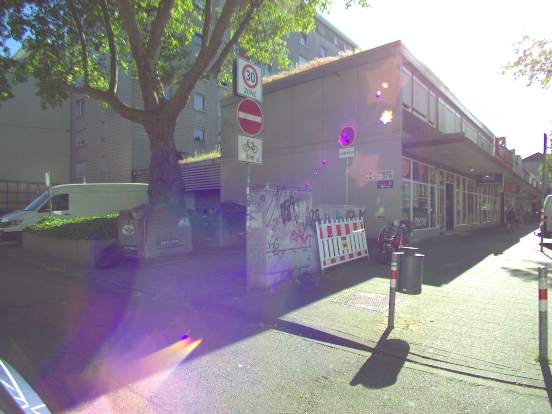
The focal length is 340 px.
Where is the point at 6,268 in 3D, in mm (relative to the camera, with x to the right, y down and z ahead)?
(-7458, 1663, 9703)

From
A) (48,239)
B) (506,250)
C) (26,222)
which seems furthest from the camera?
(26,222)

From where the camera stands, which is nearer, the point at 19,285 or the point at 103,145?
the point at 19,285

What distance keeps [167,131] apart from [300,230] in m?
9.39

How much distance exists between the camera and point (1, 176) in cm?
2941

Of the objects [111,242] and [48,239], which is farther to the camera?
[48,239]

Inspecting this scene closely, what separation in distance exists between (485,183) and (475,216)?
228cm

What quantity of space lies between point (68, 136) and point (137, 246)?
2999cm

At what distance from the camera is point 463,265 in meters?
8.00

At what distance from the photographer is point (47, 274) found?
29.6 feet

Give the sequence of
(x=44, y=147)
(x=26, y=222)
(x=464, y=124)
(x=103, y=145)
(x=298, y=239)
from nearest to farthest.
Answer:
(x=298, y=239), (x=26, y=222), (x=464, y=124), (x=103, y=145), (x=44, y=147)

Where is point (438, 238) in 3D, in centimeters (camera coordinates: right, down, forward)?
(705, 132, 1478)

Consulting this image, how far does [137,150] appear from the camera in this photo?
2574cm

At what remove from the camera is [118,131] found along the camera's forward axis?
26.7 m

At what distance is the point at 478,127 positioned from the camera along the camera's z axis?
22813 mm

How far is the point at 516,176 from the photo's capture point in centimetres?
2201

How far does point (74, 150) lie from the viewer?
32559 millimetres

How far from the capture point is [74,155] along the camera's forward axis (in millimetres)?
32572

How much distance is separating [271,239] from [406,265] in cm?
381

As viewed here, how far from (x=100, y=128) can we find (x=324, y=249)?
27386 millimetres

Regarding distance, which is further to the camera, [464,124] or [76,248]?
[464,124]

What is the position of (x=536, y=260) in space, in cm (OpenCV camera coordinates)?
(664, 134, 864)

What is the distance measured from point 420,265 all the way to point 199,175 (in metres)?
14.9
